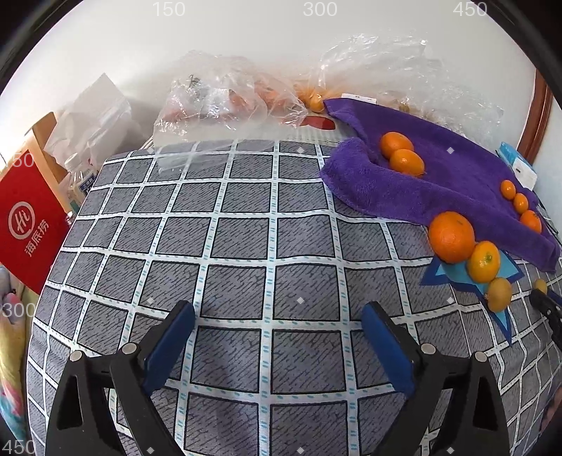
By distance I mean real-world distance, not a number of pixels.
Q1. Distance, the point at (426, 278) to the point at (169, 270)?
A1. 16.9 cm

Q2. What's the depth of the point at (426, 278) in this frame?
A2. 11.9 cm

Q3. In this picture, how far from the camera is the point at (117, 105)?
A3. 25.5 cm

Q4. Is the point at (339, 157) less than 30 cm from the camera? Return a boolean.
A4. True

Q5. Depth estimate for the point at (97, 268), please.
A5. 12.0 cm

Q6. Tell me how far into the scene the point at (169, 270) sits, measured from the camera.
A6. 12.5 cm

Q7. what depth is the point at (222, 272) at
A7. 12.5 cm

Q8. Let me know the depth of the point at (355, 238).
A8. 14.0 cm

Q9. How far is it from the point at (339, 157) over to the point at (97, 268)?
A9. 20.4 cm

